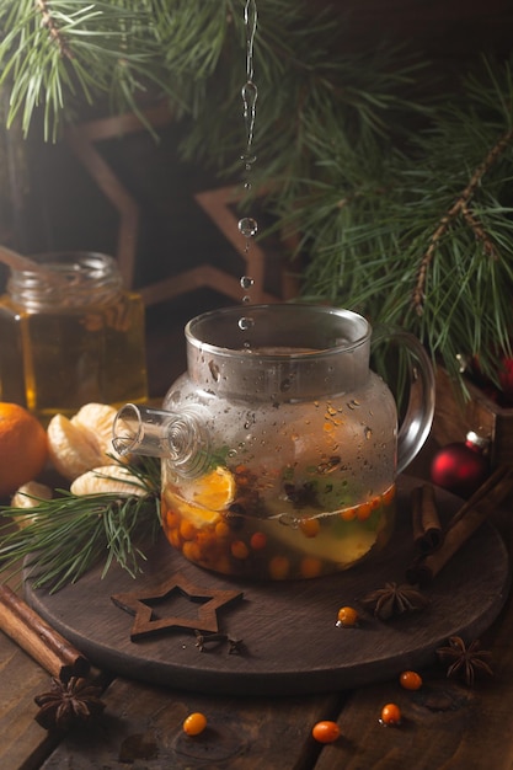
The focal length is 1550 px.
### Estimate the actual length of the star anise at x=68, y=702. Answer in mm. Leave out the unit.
34

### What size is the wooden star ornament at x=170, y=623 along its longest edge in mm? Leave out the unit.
69

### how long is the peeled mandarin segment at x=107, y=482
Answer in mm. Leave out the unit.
41

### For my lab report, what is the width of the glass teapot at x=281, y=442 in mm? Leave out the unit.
175

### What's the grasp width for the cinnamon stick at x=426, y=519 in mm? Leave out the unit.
15

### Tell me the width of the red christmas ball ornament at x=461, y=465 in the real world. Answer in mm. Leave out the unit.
41

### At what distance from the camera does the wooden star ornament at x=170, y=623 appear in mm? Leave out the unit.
830

